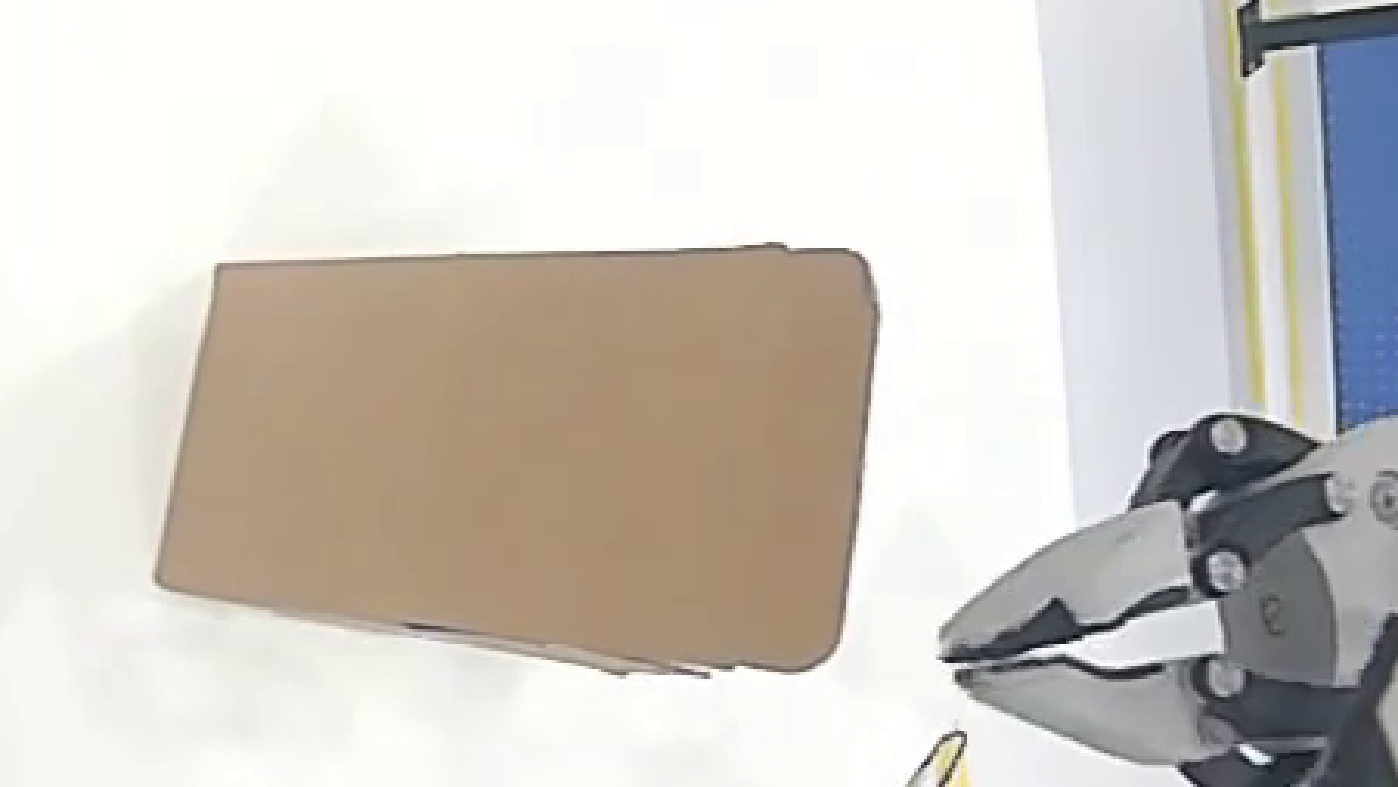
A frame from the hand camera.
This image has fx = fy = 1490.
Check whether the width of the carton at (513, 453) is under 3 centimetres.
No.
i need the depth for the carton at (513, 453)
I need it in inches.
From where the picture was taken, the carton at (513, 453) is about 11.8 inches away.
